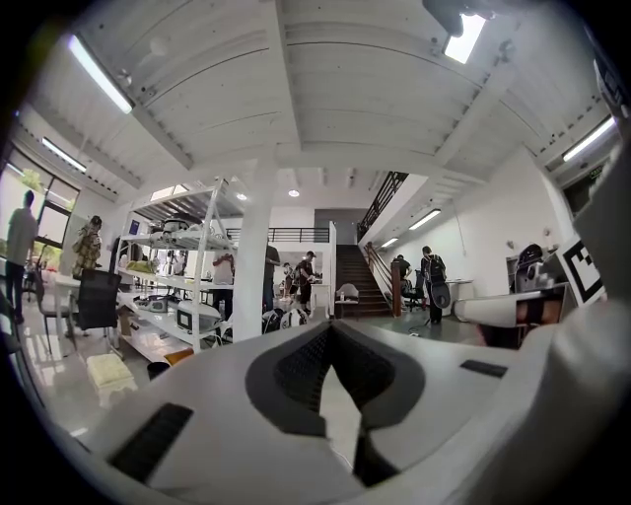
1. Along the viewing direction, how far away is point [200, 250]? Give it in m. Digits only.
0.907
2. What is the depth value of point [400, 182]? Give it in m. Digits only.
3.104
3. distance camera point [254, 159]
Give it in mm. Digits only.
1592
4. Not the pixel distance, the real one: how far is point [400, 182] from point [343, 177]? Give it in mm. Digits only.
3656
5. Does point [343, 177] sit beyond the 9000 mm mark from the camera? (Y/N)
N
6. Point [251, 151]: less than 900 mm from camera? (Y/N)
N
